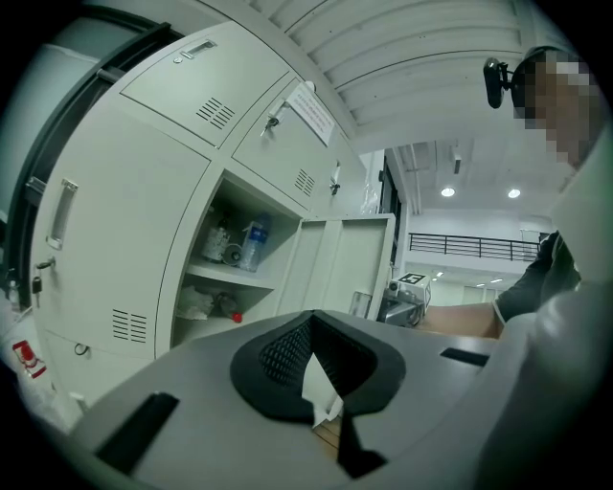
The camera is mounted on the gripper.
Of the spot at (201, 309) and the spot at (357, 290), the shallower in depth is the spot at (357, 290).
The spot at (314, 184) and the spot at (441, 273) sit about 7.617 m from each other.
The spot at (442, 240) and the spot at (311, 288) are 7.273 m apart.
